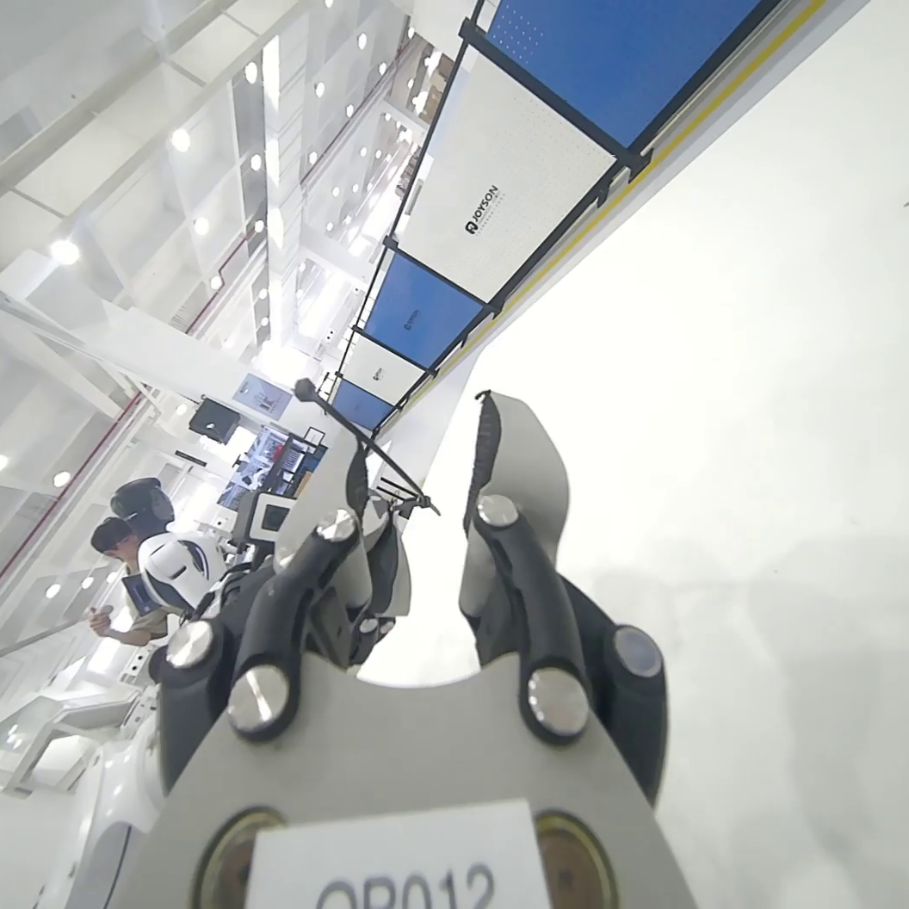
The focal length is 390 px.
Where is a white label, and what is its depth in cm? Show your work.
Location: (474, 856)
Edge pixels: (253, 854), (539, 854)
Apparent span = 539 - 253 = 286 px
Real span ≈ 3.4 cm
Distance from the camera = focal length * real span / apparent span = 390 * 3.4 / 286 = 4.6 cm
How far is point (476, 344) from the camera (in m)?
3.25
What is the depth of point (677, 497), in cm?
21.6
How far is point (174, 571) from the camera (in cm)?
141.5
